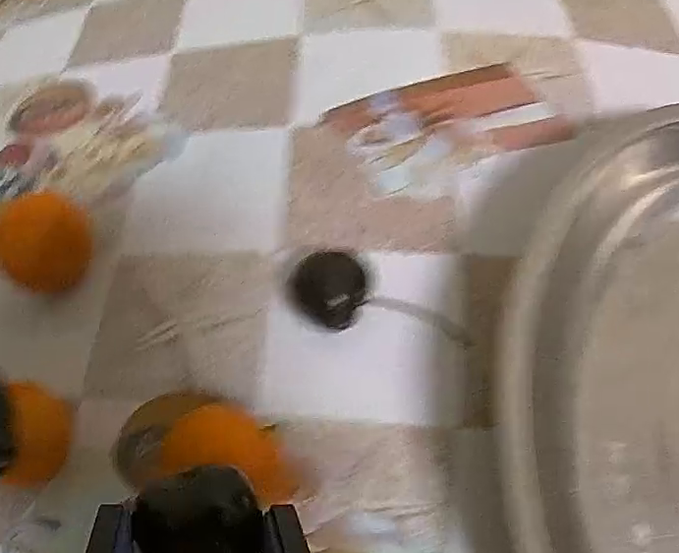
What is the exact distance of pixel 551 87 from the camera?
0.25 metres

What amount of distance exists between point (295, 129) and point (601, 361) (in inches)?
5.88

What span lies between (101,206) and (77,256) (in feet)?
0.12

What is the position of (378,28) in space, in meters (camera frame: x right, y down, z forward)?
(0.024, -0.119, 0.274)

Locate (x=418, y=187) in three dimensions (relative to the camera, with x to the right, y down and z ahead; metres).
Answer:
(0.030, -0.034, 0.227)

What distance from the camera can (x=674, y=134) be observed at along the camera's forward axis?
193 millimetres

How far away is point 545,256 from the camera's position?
172 millimetres

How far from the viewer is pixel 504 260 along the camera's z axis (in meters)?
0.21

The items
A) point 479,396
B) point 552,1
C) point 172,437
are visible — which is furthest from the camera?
point 552,1

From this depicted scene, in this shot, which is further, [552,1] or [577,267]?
[552,1]

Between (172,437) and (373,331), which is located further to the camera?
(373,331)

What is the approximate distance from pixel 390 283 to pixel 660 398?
101 millimetres

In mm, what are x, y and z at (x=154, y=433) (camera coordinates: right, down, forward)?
(-61, 53, 191)

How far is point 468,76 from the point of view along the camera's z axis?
0.25m

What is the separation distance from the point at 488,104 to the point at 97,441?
0.20m

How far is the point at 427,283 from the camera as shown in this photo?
0.21 meters

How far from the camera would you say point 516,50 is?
0.849ft

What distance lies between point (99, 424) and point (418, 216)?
13.7 cm

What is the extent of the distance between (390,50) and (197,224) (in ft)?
0.40

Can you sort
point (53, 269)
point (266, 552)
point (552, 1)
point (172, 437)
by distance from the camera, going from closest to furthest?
1. point (266, 552)
2. point (172, 437)
3. point (53, 269)
4. point (552, 1)

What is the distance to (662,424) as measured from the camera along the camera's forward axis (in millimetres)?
173

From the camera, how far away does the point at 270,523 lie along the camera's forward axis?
0.356ft

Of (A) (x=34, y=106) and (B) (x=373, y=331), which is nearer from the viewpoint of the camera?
(B) (x=373, y=331)
